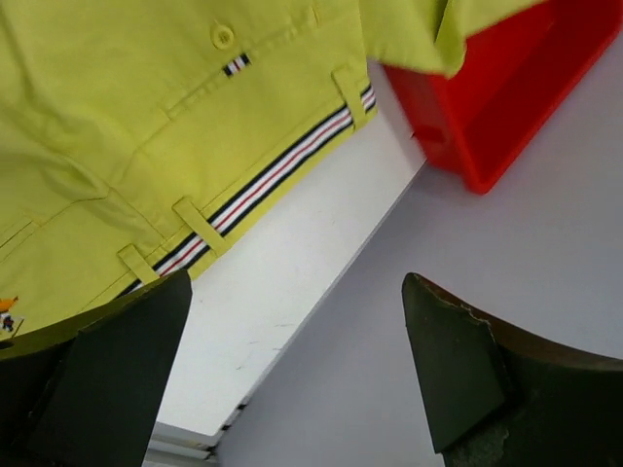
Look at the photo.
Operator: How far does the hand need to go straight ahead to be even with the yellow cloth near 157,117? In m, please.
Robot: 0.150
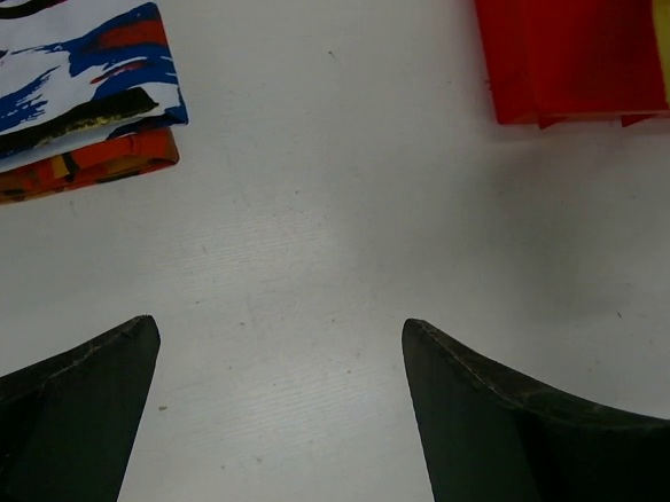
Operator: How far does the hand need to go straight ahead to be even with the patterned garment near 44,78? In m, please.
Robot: 0.251
